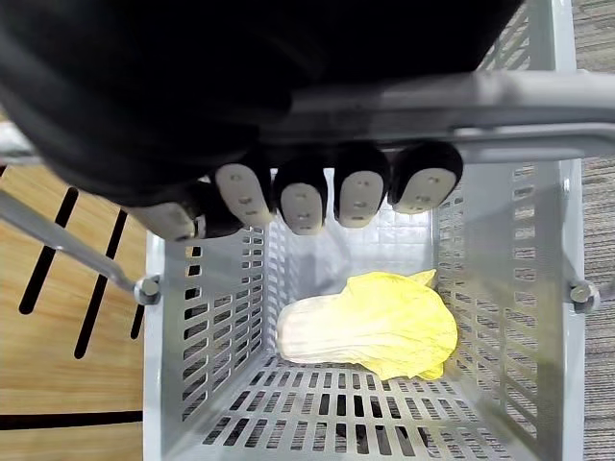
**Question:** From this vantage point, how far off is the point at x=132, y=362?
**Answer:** 0.443 metres

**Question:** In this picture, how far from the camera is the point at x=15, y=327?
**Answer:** 0.304 metres

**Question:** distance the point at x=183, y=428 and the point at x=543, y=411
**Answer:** 0.231 metres

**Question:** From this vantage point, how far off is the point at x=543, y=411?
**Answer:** 0.171 metres

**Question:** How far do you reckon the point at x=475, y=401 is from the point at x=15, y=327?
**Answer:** 0.458 metres

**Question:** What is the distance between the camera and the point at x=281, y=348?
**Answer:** 0.350 metres

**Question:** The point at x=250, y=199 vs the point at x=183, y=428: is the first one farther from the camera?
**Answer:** No

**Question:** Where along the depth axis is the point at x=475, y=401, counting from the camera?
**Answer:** 0.248 metres

